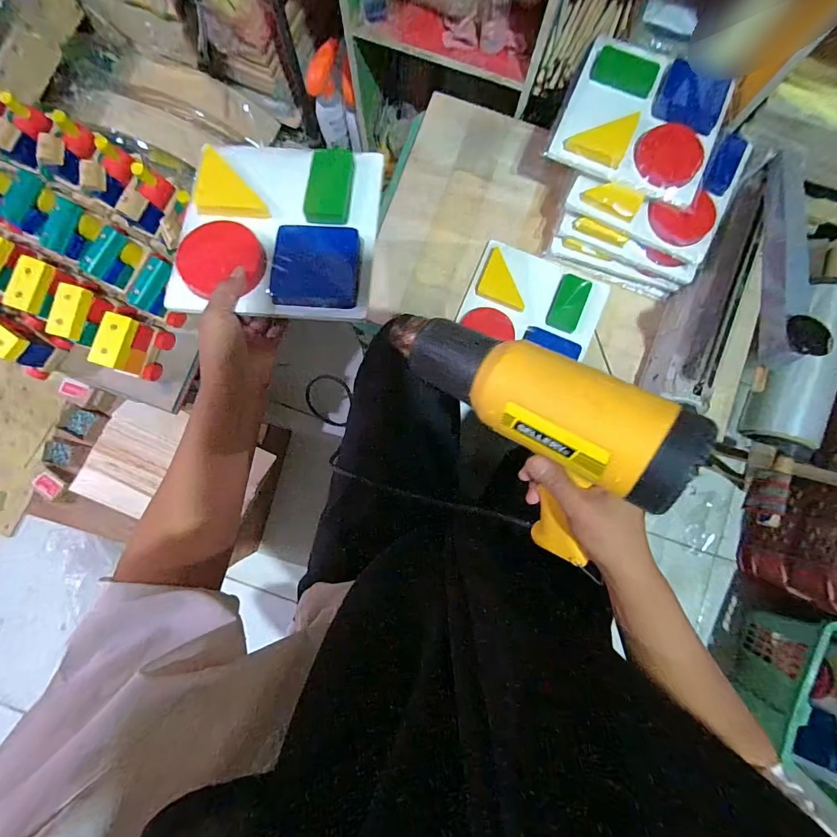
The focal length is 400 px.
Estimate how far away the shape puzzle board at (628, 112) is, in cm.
54.0
